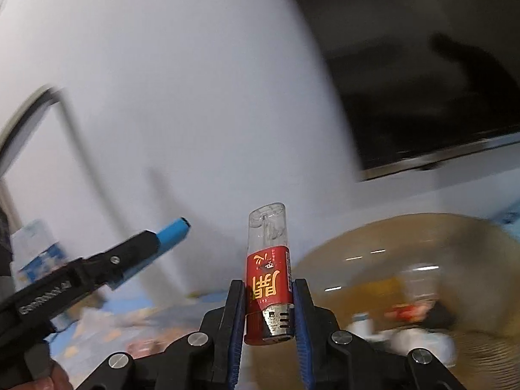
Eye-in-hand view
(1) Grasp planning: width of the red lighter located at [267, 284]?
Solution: Approximately 0.9 inches.
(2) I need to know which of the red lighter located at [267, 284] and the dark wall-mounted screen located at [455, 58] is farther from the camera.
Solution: The dark wall-mounted screen.
